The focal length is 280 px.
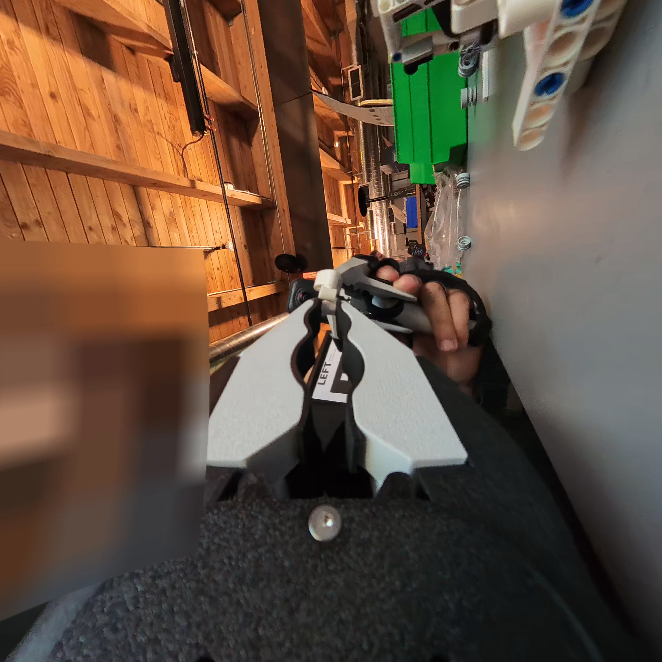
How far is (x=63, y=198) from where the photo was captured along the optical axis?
85.37 inches

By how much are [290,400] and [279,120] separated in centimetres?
508.5

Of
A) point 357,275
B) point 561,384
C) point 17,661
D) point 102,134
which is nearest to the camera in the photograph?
point 17,661

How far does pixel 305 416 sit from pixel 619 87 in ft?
0.34

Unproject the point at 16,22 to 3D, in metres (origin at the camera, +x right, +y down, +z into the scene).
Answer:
(-2.185, -2.147, 1.931)

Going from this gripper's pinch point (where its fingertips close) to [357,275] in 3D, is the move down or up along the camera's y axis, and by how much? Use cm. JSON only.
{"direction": "up", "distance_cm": 2.4}

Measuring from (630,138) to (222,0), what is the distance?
5660 millimetres

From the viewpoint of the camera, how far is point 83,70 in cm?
228.1

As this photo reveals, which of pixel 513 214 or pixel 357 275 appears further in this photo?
pixel 357 275

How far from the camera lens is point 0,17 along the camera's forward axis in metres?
1.86

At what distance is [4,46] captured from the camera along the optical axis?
6.144 feet

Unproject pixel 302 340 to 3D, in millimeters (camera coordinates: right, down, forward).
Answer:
(-10, 3, 102)

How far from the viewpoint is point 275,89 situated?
3952 mm

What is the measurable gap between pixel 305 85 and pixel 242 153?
49.08 inches

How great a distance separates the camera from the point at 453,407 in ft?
0.25

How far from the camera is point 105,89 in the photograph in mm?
2430

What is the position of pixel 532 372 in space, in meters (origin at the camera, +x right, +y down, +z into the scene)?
(0.095, 0.020, 0.131)

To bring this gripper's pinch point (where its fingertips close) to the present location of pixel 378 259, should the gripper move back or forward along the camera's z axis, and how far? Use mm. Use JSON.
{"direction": "forward", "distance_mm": 83}

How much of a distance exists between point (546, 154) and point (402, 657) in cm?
14.8

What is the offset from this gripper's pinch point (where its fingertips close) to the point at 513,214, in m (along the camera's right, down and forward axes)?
(0.104, -0.051, 0.005)

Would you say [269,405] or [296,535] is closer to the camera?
[296,535]

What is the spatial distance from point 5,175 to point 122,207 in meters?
0.74

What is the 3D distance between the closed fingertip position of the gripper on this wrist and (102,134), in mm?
3434

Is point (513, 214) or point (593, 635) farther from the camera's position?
point (513, 214)

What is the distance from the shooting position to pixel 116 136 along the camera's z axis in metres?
2.51

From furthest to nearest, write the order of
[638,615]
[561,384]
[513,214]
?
[513,214]
[561,384]
[638,615]

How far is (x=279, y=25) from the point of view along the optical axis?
3738mm
